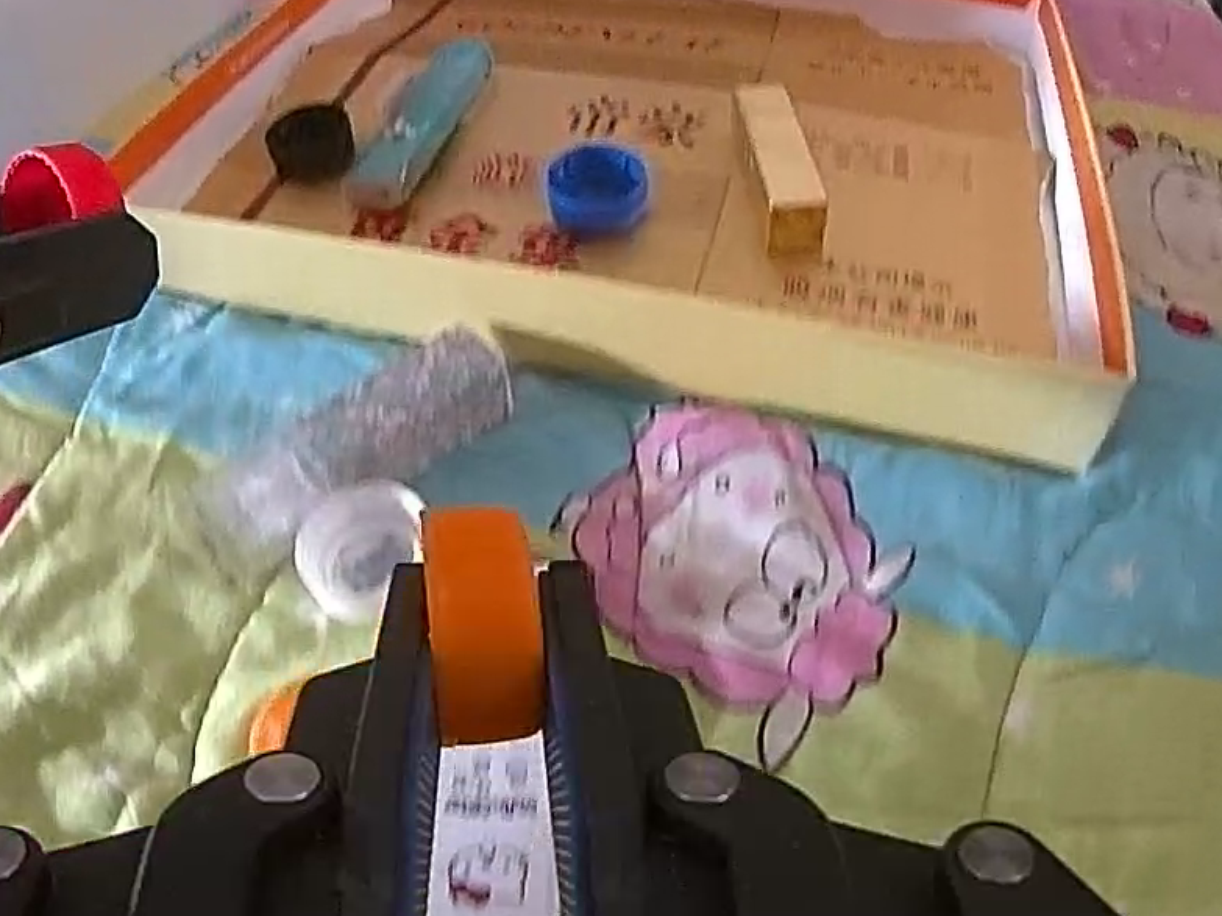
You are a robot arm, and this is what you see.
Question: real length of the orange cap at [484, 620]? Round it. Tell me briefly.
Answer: 0.03 m end to end.

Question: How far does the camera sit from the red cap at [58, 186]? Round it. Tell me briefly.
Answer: About 0.15 m.

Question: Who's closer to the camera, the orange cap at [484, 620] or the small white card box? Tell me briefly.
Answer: the orange cap

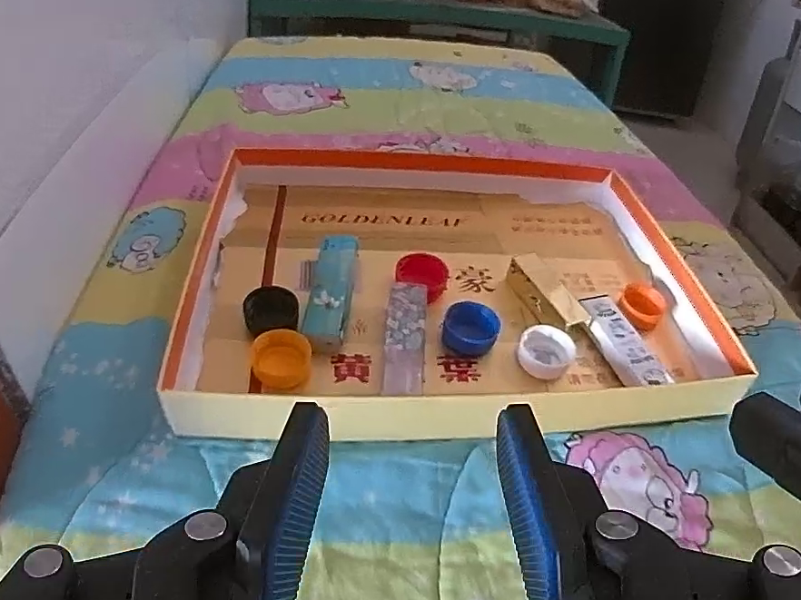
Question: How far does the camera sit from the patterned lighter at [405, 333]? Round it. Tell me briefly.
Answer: About 0.27 m.

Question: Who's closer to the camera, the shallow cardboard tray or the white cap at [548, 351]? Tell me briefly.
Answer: the shallow cardboard tray

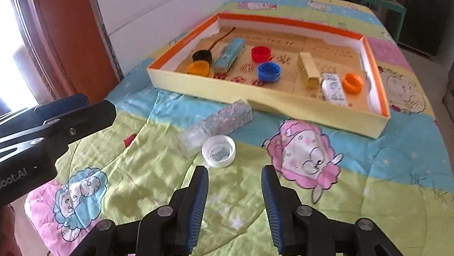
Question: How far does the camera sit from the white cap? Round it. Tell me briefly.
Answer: About 0.19 m.

